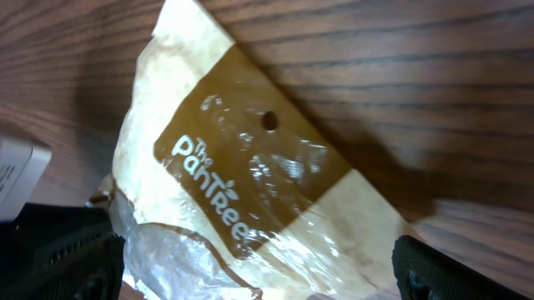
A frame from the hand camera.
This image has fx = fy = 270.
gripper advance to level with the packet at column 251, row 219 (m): 0.027
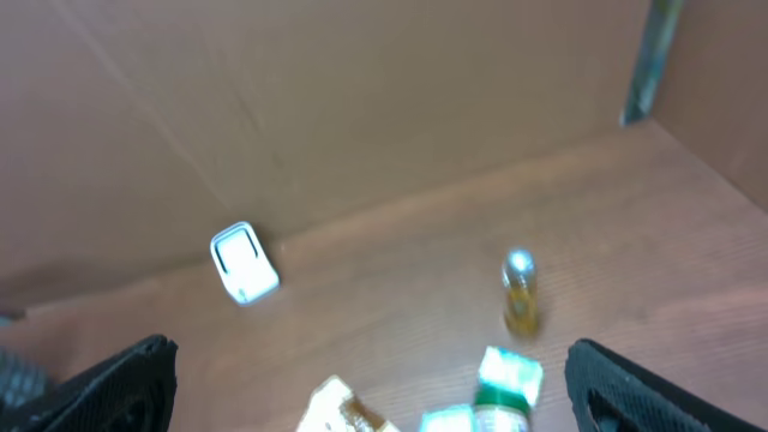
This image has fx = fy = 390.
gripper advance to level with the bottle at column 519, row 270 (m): 0.336
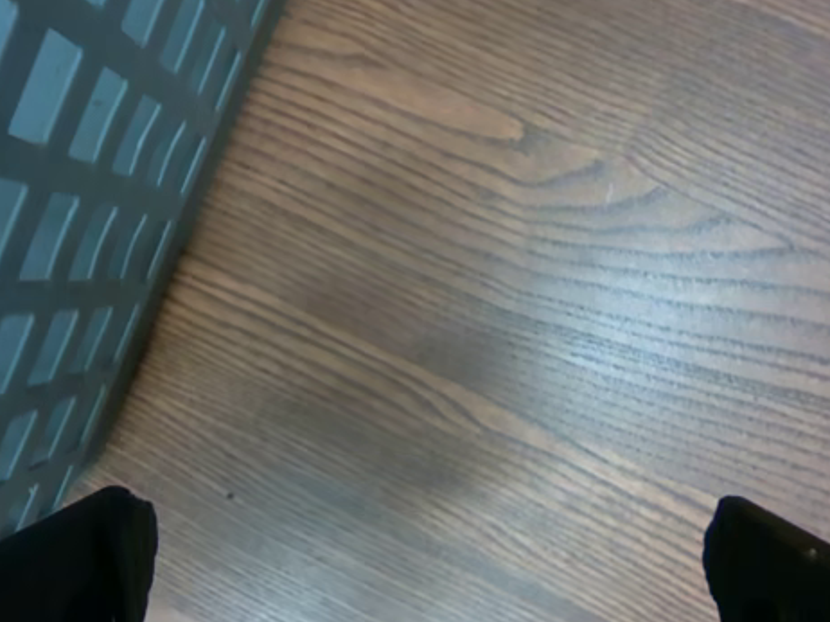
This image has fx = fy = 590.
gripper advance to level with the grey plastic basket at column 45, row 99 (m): 0.075
